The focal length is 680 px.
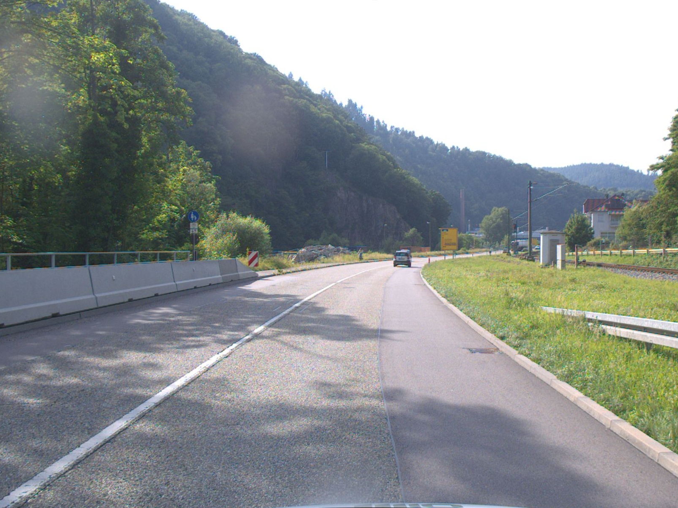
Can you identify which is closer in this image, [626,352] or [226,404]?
[226,404]

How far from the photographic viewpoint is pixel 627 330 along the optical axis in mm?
9904

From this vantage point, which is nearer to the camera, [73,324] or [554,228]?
[73,324]

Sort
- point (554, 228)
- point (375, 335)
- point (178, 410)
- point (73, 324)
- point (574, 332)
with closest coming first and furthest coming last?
point (178, 410), point (574, 332), point (375, 335), point (73, 324), point (554, 228)

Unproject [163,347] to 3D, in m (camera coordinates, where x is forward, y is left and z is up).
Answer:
(10.78, 2.71, -1.38)

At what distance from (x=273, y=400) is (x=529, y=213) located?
205ft

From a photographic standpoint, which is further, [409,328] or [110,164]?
[110,164]

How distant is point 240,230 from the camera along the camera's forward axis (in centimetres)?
5213

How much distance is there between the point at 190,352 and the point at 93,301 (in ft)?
19.9

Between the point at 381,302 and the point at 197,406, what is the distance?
14.0 meters

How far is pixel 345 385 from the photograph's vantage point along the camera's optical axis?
795cm

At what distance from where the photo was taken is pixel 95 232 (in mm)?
26420

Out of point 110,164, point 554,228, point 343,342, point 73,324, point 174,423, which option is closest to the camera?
point 174,423

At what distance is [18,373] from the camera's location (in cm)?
851

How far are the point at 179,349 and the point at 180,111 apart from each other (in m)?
21.5

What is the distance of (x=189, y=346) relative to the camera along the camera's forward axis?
36.0 ft

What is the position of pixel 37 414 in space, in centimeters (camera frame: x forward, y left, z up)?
(655, 282, -143)

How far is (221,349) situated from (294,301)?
9946mm

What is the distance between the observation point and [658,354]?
351 inches

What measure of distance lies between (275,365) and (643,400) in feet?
15.4

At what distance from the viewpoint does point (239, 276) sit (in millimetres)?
30741

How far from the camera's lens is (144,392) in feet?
24.5

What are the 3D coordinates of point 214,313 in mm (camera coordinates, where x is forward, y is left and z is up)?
(16580, 2978, -1352)
